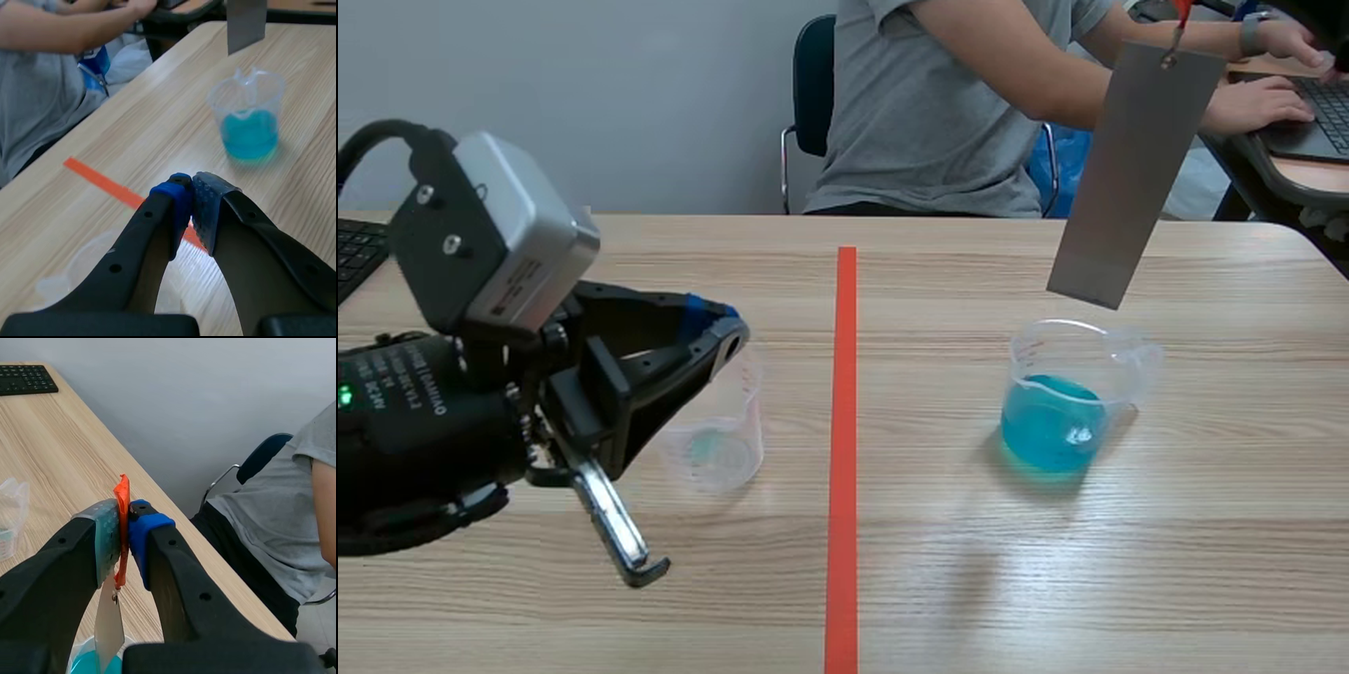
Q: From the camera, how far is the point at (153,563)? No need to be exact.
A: 10 cm
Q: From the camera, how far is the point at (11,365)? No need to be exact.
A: 71 cm
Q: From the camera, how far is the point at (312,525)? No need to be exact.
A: 72 cm
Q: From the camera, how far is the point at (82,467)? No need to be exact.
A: 59 cm
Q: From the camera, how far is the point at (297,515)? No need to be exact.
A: 73 cm
